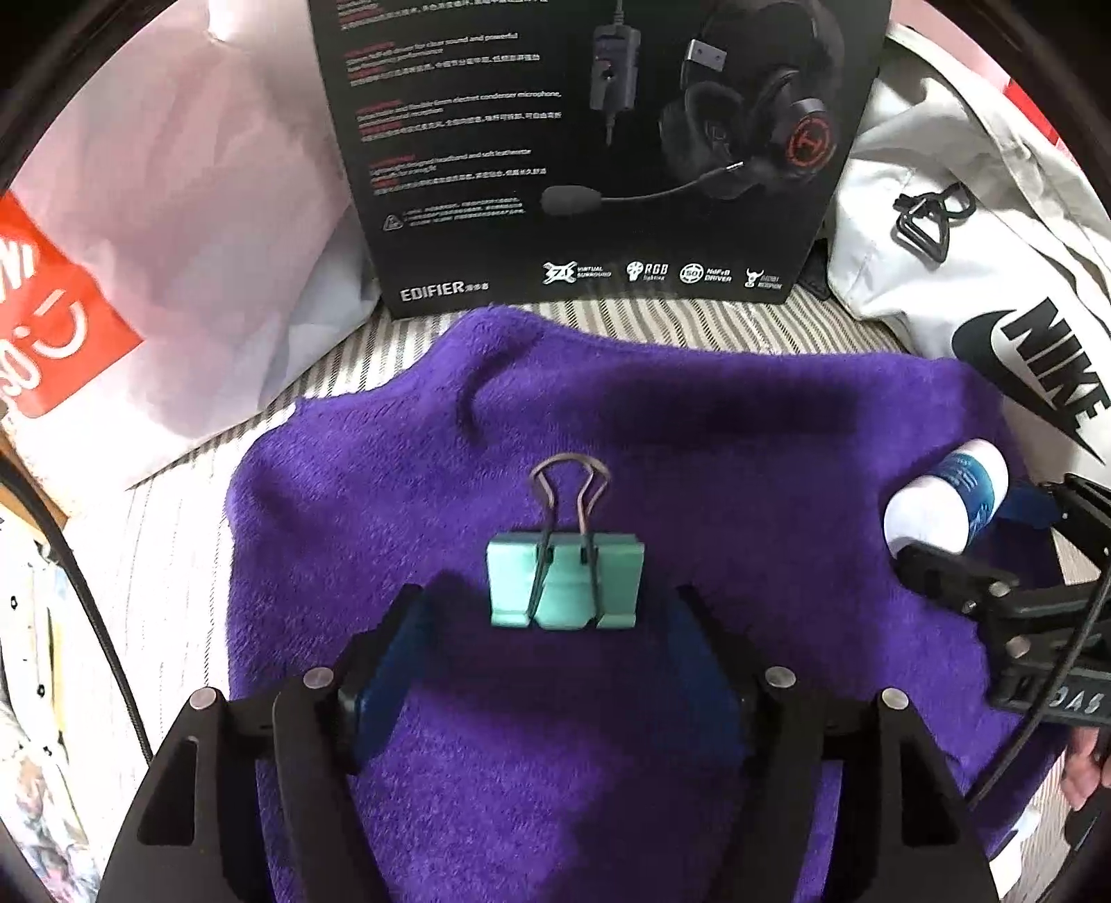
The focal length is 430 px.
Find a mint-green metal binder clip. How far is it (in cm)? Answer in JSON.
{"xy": [566, 584], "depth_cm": 11.1}
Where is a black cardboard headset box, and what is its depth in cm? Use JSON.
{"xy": [598, 146], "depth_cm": 11.9}
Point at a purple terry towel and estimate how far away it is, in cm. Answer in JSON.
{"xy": [695, 445], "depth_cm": 13.9}
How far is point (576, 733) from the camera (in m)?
0.106
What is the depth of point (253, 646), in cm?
8.9
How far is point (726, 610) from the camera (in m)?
0.121
